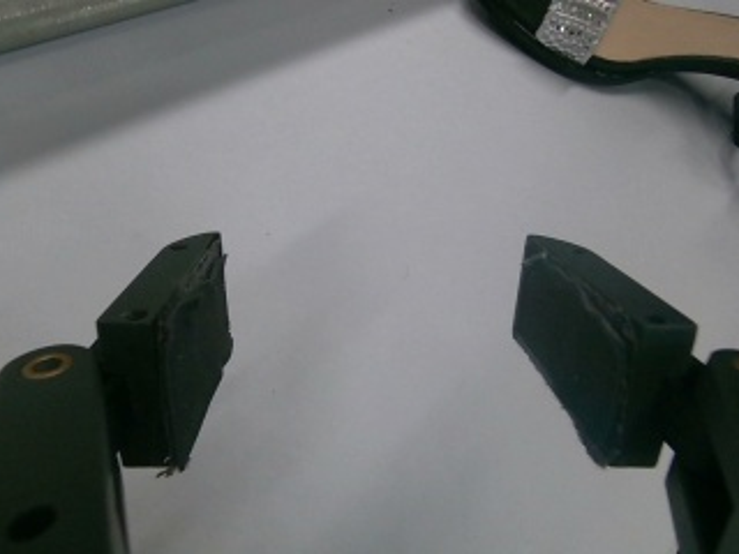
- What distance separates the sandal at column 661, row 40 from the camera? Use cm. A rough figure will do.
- Maybe 28 cm.
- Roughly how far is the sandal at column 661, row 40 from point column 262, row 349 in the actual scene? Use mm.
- They're about 278 mm apart.
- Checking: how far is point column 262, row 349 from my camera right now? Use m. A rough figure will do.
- Looks like 0.16 m.
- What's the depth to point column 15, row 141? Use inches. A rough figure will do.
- The depth is 6 in.
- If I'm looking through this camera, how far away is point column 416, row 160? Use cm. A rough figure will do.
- Its depth is about 21 cm.
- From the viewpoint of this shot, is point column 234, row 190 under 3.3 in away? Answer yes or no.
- No
